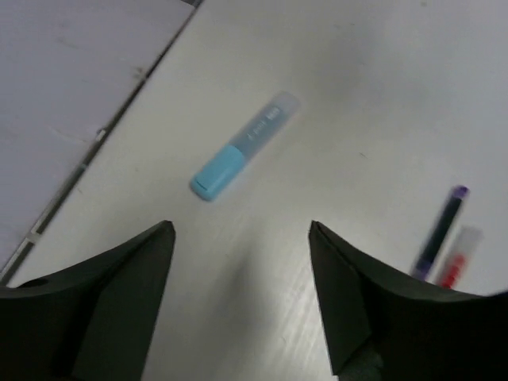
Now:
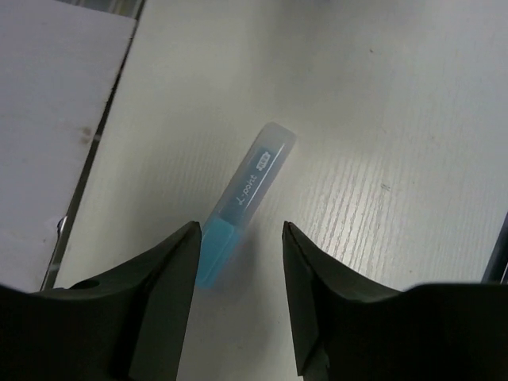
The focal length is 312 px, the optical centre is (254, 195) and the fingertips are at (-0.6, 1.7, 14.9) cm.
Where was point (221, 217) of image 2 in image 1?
[232, 144]
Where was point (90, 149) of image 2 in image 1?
[138, 84]
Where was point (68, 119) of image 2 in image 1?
[127, 59]
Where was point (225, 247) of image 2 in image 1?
[232, 166]
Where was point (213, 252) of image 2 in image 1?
[222, 168]
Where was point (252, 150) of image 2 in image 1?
[266, 106]
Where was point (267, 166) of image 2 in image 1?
[275, 118]
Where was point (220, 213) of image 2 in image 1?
[232, 142]
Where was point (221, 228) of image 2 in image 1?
[231, 152]
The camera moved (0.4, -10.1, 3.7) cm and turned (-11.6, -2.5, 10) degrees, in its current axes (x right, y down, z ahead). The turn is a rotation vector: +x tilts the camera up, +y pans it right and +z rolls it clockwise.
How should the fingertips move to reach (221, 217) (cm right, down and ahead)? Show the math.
Same point in image 1: (232, 144)
Lens distortion: small
Corrected for the turn = (232, 144) rotated by (11.6, 2.5, -10) degrees = (230, 80)
Disparity in y = 80 − 217 = -137 px
Pixels from centre = 80 − 195 = -115 px
Depth = (focal length × move down − pixels from centre × move ahead) ÷ disparity = (312 × (-10.1) − (-115) × 3.7) ÷ (-137) = (-3151.2 − (-425.5)) ÷ (-137) = -2725.7 ÷ (-137) = 19.9 cm
Right of the camera = (x − centre x) × depth ÷ focal length = (221 − 254) × 19.9 ÷ 312 = -2.1 cm
Down from the camera = (y − centre y) × depth ÷ focal length = (217 − 195) × 19.9 ÷ 312 = 1.4 cm
Offset = (right, down, depth) − fingertips = (-2.1, 1.4, 19.9) − (-0.6, 1.7, 14.9) = (-1.5, -0.3, 5.0) cm
Between the fingers? no
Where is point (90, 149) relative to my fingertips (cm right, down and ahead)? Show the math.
Same point in image 1: (138, 84)
Lens distortion: small
Corrected for the turn = (138, 84) rotated by (11.6, 2.5, -10) degrees = (119, 33)
Disparity in y = 33 − 149 = -116 px
Pixels from centre = 33 − 195 = -162 px
Depth = (focal length × move down − pixels from centre × move ahead) ÷ disparity = (312 × (-10.1) − (-162) × 3.7) ÷ (-116) = (-3151.2 − (-599.4)) ÷ (-116) = -2551.8 ÷ (-116) = 22.0 cm
Right of the camera = (x − centre x) × depth ÷ focal length = (90 − 254) × 22.0 ÷ 312 = -11.6 cm
Down from the camera = (y − centre y) × depth ÷ focal length = (149 − 195) × 22.0 ÷ 312 = -3.2 cm
Offset = (right, down, depth) − fingertips = (-11.6, -3.2, 22.0) − (-0.6, 1.7, 14.9) = (-11.0, -4.9, 7.1) cm
Between the fingers? no
